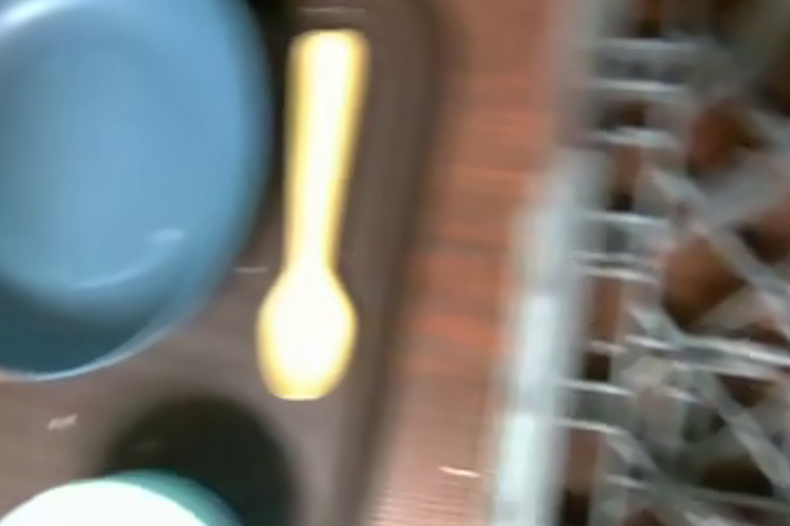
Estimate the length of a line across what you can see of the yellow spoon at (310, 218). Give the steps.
Physical span: about 16.0 cm
Edges: (303, 400), (319, 33)
Apparent span = sqrt((319 - 303)^2 + (400 - 33)^2) = 367 px
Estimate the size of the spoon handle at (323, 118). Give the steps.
Physical span: about 10.2 cm
Edges: (310, 265), (331, 30)
Apparent span = sqrt((331 - 310)^2 + (265 - 30)^2) = 236 px
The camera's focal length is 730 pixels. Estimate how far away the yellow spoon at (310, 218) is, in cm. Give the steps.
Distance from the camera = focal length * physical span / apparent span = 730 * 16.0 / 367 = 31.8 cm
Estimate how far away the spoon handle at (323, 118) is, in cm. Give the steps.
Distance from the camera = focal length * physical span / apparent span = 730 * 10.2 / 236 = 31.6 cm
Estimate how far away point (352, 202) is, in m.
0.319
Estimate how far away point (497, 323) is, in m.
0.309
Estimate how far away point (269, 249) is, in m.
0.330
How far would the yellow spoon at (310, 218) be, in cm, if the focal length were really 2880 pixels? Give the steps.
Distance from the camera = focal length * physical span / apparent span = 2880 * 16.0 / 367 = 125.6 cm
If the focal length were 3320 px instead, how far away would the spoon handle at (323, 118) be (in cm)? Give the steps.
Distance from the camera = focal length * physical span / apparent span = 3320 * 10.2 / 236 = 143.5 cm
